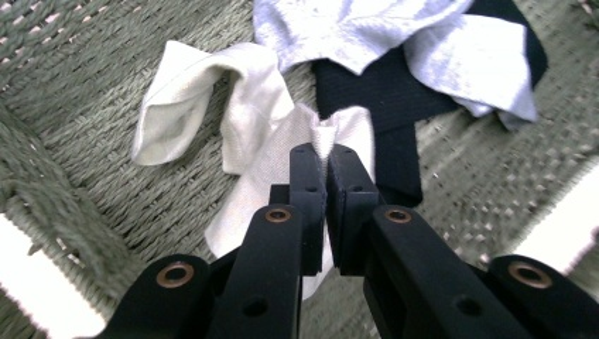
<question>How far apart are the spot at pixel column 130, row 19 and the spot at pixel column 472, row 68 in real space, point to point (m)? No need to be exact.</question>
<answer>roughly 0.22 m</answer>
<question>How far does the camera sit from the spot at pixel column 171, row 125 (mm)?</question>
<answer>roughly 170 mm</answer>
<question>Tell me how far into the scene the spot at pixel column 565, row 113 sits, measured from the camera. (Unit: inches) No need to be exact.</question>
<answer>roughly 9 in</answer>
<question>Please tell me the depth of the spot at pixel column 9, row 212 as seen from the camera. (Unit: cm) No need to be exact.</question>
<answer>roughly 12 cm</answer>
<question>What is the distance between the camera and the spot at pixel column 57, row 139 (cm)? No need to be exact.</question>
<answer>roughly 19 cm</answer>
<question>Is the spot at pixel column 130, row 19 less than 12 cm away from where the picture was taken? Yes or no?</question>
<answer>no</answer>
